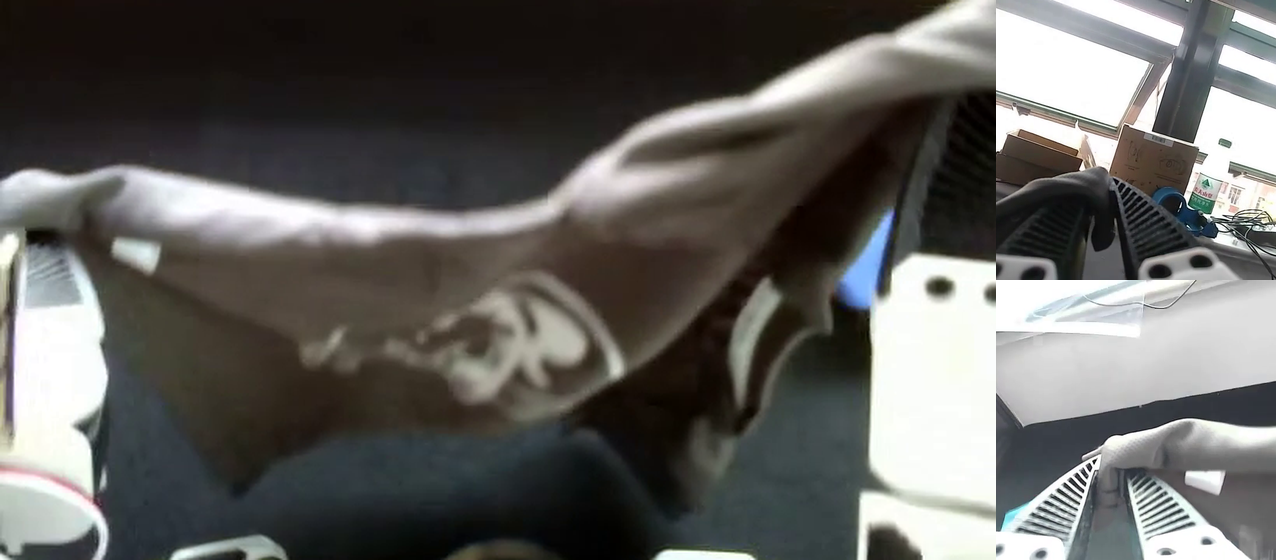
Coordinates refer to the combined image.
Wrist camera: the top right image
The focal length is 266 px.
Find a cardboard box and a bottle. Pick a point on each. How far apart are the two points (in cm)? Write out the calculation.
Cardboard box: pixel (1156, 159), depth ≈ 56.9 cm
Bottle: pixel (1205, 195), depth ≈ 55.1 cm
Difference across the image ≈ 12.0 cm
Depth difference = 56.9 - 55.1 = 1.8 cm
Total distance = √(difference across the image² + depth difference²) = √(12.0² + 1.8²) = 12.1 cm
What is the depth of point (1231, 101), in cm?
91.0
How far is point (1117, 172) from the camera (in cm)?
58.5
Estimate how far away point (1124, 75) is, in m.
0.856
